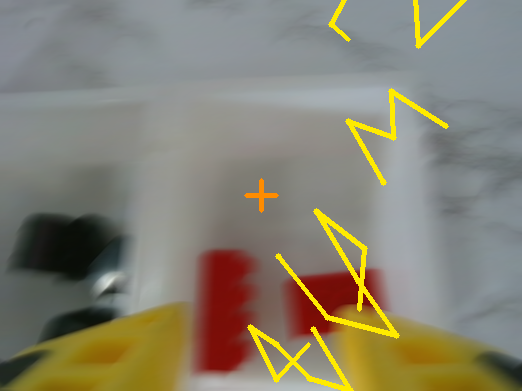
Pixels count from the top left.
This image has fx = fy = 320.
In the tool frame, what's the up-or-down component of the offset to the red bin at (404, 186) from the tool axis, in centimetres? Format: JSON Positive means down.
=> {"down_cm": -1.7}
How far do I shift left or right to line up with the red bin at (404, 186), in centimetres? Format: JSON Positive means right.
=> {"right_cm": 6.3}
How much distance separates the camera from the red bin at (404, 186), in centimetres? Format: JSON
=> {"answer_cm": 14.3}
